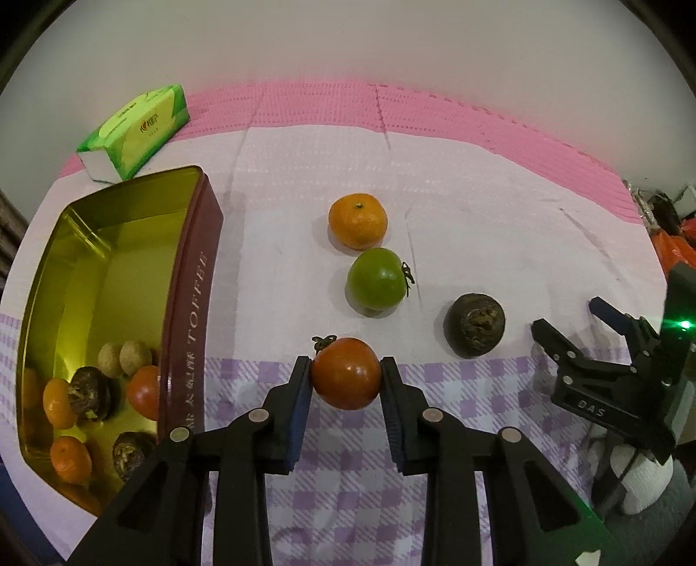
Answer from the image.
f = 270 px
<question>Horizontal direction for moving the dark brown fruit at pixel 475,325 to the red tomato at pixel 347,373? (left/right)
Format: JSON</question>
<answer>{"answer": "left"}</answer>
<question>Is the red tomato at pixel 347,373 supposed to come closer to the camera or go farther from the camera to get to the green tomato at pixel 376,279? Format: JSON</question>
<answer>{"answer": "farther"}</answer>
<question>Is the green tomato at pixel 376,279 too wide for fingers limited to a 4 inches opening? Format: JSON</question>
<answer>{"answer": false}</answer>
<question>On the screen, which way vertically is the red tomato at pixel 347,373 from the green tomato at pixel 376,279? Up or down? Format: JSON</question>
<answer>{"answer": "down"}</answer>
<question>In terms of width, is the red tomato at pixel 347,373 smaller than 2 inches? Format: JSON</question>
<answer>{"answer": true}</answer>
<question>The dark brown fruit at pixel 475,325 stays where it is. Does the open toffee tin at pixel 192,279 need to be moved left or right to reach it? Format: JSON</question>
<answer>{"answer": "right"}</answer>
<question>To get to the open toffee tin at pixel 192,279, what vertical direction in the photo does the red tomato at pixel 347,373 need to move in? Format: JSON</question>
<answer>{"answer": "up"}</answer>
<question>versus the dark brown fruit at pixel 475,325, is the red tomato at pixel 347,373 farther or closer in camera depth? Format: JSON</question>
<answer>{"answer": "closer"}</answer>
